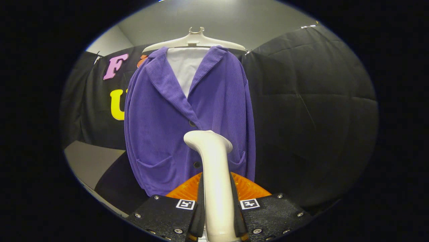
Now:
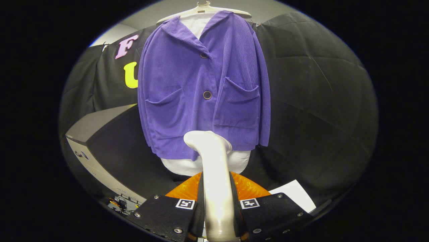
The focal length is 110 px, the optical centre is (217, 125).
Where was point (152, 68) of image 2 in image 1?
[137, 127]
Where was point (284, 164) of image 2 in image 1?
hidden
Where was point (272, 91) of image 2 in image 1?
[256, 131]
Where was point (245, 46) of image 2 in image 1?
[236, 108]
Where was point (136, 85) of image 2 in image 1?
[121, 117]
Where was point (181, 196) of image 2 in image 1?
on the gripper
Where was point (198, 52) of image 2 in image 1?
[186, 118]
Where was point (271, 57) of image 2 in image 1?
[257, 96]
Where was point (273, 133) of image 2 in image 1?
[258, 171]
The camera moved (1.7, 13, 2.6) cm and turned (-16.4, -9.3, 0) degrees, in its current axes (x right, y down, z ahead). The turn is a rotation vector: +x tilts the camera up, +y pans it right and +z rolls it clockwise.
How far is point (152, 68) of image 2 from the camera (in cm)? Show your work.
Match in image 1: (137, 127)
Lens distortion: too large to triangulate
Depth ≈ 24.8 cm
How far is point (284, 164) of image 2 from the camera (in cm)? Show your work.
Match in image 1: hidden, so can't triangulate
Depth ≈ 68.0 cm
